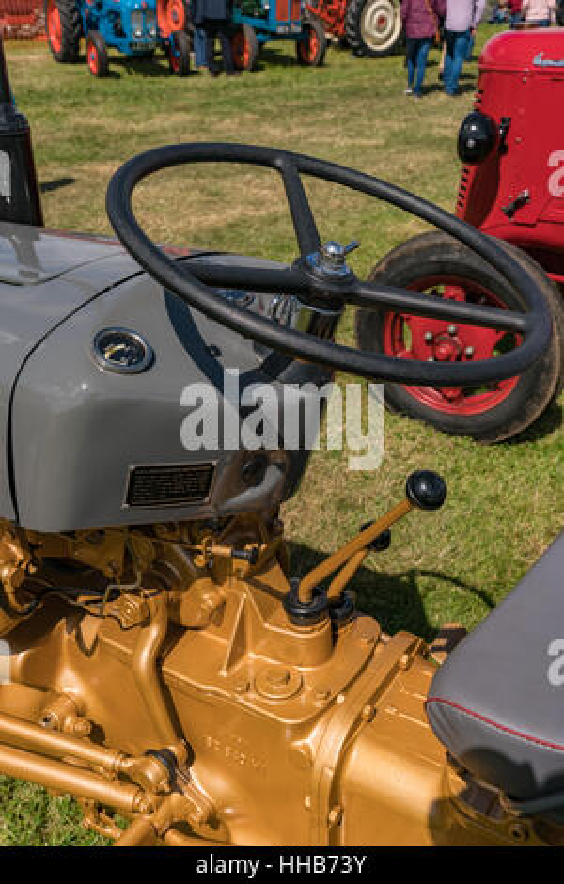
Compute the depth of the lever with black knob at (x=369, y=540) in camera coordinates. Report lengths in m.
I'd estimate 1.21 m.
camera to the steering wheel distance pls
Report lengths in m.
Roughly 1.07 m from the viewpoint.
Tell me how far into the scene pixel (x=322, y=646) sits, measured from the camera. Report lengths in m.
Roughly 1.24 m from the viewpoint.
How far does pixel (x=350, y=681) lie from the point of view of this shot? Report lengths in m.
1.23 m, roughly.
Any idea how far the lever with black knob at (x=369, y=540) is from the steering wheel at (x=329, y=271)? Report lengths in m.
Best guess: 0.29 m.
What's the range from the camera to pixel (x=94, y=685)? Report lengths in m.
I'd estimate 1.32 m.
